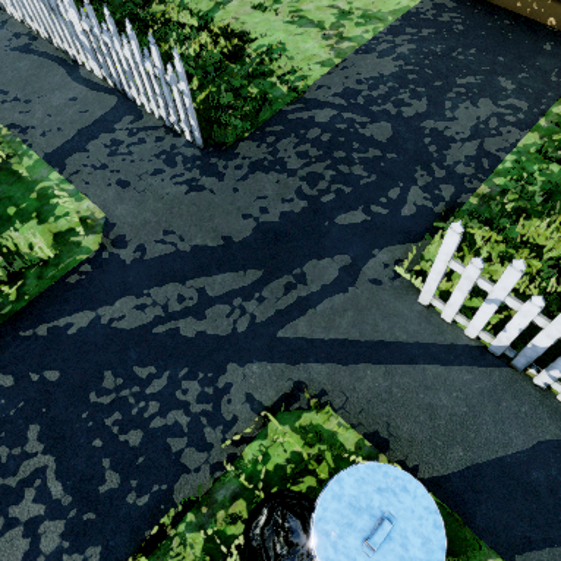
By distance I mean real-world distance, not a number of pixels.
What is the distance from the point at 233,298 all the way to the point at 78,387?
4.64 ft

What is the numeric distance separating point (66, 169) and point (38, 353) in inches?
81.0

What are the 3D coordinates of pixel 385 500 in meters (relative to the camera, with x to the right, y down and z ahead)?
(0.55, 1.12, 2.41)

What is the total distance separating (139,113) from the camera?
5.42 m

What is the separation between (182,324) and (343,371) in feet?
4.63

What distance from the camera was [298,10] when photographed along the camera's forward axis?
20.3ft

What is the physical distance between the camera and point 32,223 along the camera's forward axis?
4.70 metres

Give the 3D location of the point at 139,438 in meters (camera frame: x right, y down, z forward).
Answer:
(-1.04, 1.18, 3.60)

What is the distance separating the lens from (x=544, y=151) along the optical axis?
4.71 m

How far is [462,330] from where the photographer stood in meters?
3.86

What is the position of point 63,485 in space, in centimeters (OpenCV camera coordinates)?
(-154, 147, 350)

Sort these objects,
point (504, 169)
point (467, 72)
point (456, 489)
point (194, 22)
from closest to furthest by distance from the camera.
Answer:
point (456, 489)
point (504, 169)
point (467, 72)
point (194, 22)

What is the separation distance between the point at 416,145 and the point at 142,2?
4.46 m

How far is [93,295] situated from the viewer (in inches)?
167

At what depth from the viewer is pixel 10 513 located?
11.3 ft

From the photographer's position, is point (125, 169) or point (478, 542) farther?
point (125, 169)

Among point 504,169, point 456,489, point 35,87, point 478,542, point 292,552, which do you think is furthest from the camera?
point 35,87

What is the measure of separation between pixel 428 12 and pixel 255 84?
261cm

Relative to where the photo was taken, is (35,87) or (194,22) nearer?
(35,87)

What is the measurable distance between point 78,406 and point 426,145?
409cm

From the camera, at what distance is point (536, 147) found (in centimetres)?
475

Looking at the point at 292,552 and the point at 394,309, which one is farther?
the point at 394,309

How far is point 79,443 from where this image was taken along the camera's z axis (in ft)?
11.9
